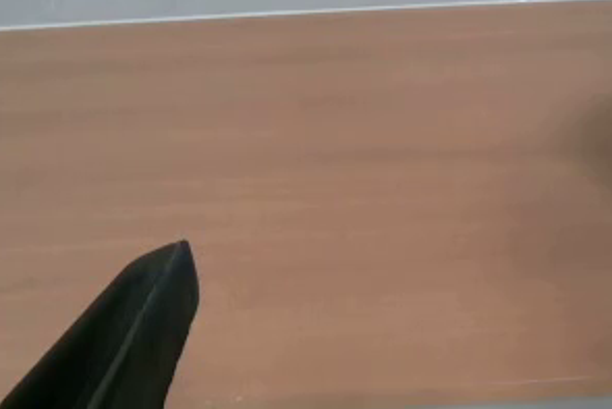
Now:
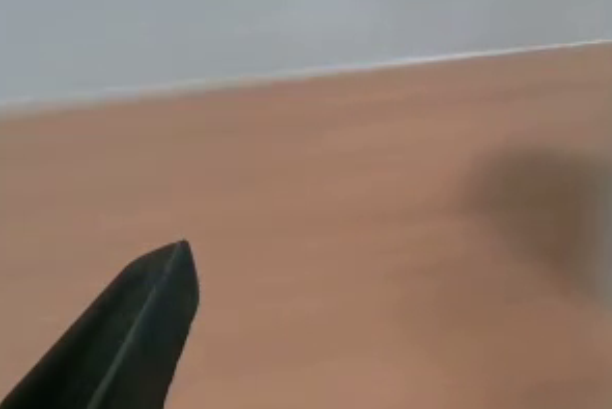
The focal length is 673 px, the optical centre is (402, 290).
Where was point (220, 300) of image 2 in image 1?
[296, 224]
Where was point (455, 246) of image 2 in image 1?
[548, 190]
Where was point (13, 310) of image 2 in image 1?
[90, 219]
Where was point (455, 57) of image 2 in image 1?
[562, 1]
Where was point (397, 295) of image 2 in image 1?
[481, 235]
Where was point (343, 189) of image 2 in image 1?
[432, 126]
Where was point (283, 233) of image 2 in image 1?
[366, 164]
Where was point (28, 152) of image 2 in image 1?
[119, 72]
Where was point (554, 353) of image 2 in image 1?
out of view
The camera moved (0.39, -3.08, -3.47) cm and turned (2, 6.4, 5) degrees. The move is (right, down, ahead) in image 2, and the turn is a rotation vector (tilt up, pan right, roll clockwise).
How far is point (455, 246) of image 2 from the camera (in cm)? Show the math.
In image 1: (548, 190)
Lens distortion: small
Corrected for the turn = (548, 190) rotated by (-2, -6.4, -5) degrees = (462, 207)
Parallax in y = 207 - 246 = -39 px
Pixels from centre = 207 - 290 = -83 px
Depth = (focal length * move down - pixels from centre * move ahead) / parallax = (673 * (-3.08) - (-83) * (-3.47)) / (-39) = (-2072.84 - 288.01) / (-39) = -2360.85 / (-39) = 60.5 cm
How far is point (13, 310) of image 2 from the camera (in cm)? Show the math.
In image 1: (90, 219)
Lens distortion: small
Corrected for the turn = (90, 219) rotated by (-2, -6.4, -5) degrees = (-10, 271)
Parallax in y = 271 - 310 = -39 px
Pixels from centre = 271 - 290 = -19 px
Depth = (focal length * move down - pixels from centre * move ahead) / parallax = (673 * (-3.08) - (-19) * (-3.47)) / (-39) = (-2072.84 - 65.93) / (-39) = -2138.77 / (-39) = 54.8 cm
